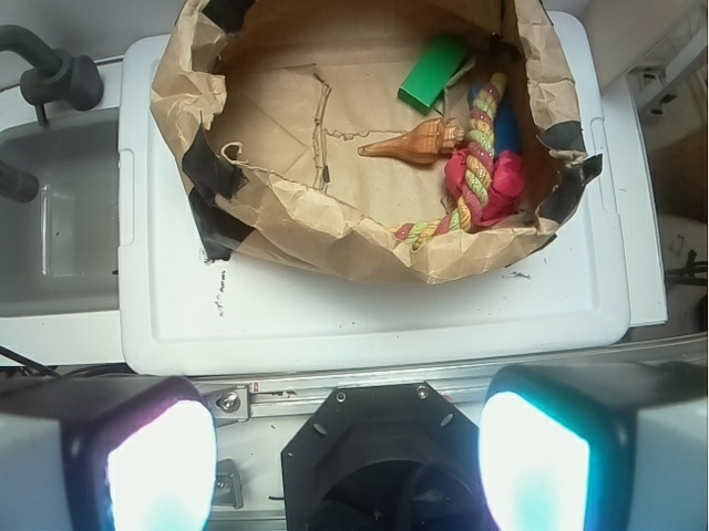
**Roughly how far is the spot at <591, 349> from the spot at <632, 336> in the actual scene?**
Close to 38 millimeters.

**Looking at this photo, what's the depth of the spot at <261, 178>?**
Approximately 182 millimeters.

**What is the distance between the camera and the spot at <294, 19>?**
The camera is 285 millimeters from the spot at <294, 19>.

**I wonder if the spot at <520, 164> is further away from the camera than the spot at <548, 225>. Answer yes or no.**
Yes

